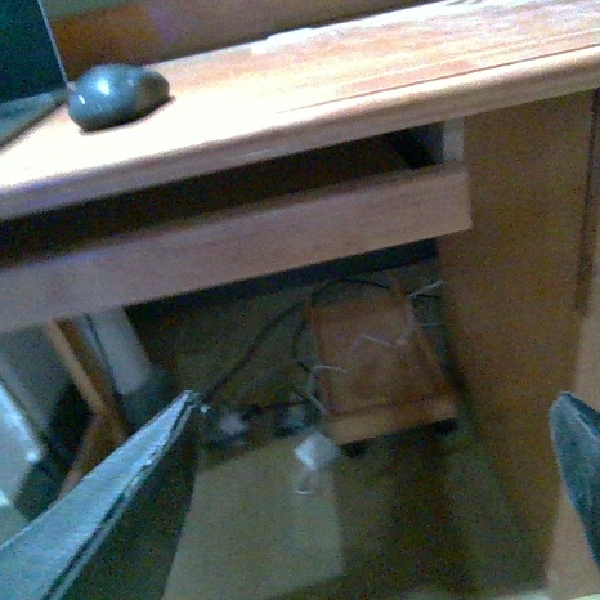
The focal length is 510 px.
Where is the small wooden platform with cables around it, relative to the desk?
It is on the floor under the desk.
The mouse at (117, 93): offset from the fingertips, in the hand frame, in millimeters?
164 mm to the left, 13 mm up and 318 mm forward
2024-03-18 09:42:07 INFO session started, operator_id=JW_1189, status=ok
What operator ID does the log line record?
JW_1189
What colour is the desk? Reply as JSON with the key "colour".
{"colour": "brown"}
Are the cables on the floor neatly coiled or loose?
The cables are lying loose.
